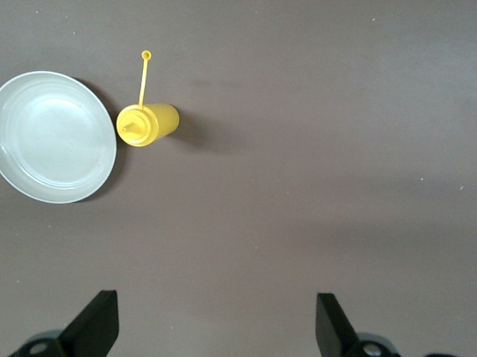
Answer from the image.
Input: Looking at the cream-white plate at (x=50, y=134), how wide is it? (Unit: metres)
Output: Approx. 0.198 metres
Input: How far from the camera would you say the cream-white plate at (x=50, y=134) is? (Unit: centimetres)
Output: Approx. 51.8 centimetres
